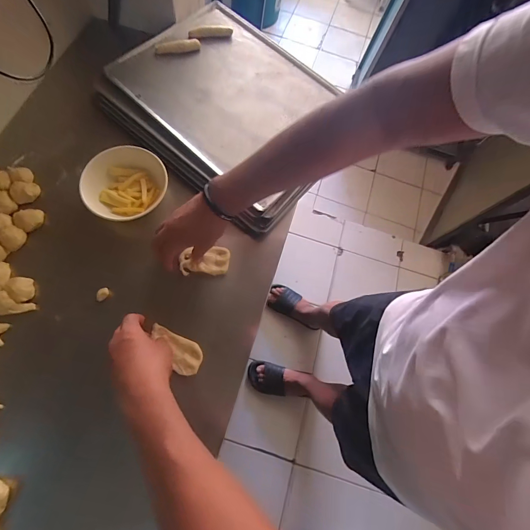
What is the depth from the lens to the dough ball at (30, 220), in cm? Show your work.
Opposite edges: (12, 220), (44, 220)
True size across the view ~ 5.8 cm
Apparent size = 44 - 12 = 32 px
Focal length ~ 310 px
Depth = focal length * true size / apparent size = 310 * 5.8 / 32 = 56.2 cm
